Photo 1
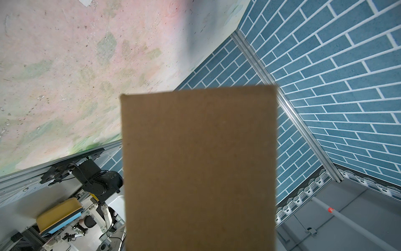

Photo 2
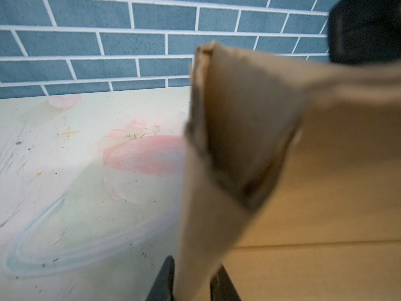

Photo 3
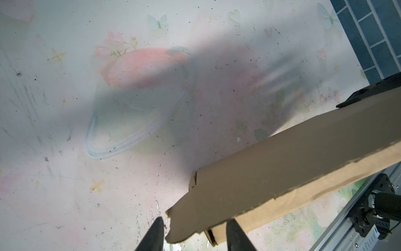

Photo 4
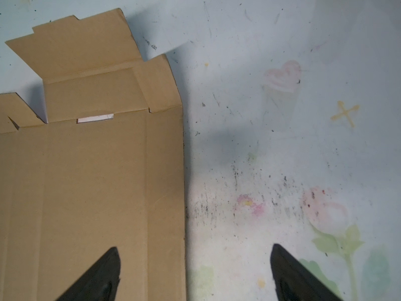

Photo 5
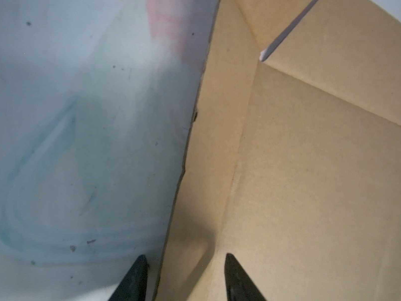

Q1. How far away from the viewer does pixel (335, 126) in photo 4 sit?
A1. 17.2 cm.

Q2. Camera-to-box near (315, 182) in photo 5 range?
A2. 13.2 cm.

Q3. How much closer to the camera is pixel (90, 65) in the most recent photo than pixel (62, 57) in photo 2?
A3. 23.3 cm.

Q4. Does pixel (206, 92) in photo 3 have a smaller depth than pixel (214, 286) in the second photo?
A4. No.

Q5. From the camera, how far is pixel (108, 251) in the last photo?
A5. 8.6 cm.

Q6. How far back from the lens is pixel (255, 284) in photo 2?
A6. 14.6 cm.

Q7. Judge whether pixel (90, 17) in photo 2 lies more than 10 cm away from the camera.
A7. Yes.

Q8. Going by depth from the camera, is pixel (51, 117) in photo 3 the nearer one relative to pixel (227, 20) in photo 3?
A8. Yes.

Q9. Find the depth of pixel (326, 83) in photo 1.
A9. 48.8 cm.

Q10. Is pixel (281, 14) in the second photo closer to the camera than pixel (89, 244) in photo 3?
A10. No.

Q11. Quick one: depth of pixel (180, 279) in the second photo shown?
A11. 6.8 cm.

